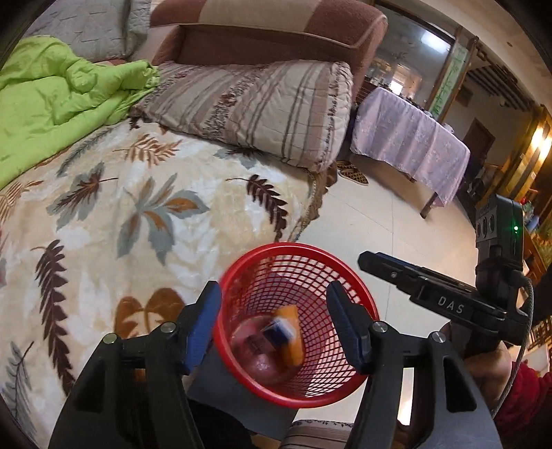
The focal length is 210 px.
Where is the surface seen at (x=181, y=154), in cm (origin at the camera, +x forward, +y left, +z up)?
(38.4, 19.1, 15.4)

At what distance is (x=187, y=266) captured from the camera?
231mm

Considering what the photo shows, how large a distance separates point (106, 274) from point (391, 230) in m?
1.419

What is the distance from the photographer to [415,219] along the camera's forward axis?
4.797 feet

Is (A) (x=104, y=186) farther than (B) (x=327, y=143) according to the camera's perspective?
No

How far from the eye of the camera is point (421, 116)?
44.74 inches

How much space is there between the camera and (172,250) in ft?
0.770

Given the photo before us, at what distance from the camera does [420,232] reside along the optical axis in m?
1.350

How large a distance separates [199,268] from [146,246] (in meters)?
0.072

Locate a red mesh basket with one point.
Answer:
[327,364]

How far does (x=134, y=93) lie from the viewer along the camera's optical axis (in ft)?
1.395

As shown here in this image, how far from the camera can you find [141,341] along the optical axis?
64 millimetres

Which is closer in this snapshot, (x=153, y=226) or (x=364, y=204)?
(x=153, y=226)

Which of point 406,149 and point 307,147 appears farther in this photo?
point 406,149

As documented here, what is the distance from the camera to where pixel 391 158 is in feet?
4.811

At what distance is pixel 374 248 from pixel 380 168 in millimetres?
1251

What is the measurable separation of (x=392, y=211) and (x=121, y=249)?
5.305 feet

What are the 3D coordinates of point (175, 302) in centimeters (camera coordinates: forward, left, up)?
(20.0, 10.7, -7.8)
